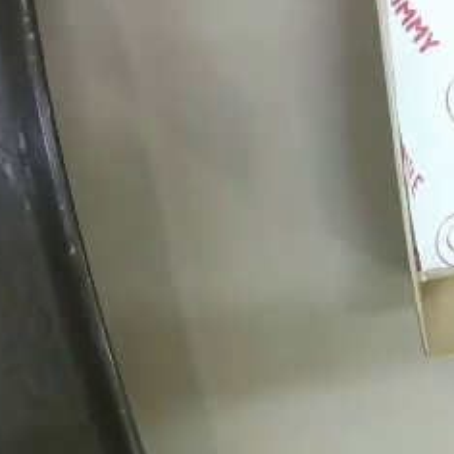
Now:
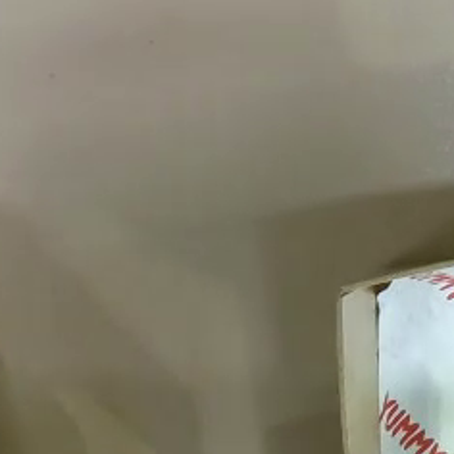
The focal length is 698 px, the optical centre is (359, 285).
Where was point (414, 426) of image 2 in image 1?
[412, 11]
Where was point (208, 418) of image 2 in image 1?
[238, 6]
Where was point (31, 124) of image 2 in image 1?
out of view
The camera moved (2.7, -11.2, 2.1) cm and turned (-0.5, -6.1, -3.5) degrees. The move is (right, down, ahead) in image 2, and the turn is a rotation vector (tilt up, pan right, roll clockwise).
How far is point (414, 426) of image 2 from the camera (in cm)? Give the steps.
In image 1: (412, 11)
Lens distortion: too large to triangulate
Estimated depth ≈ 16.5 cm
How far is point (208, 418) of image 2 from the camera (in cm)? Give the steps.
In image 1: (238, 6)
Lens distortion: too large to triangulate
Estimated depth ≈ 16.1 cm
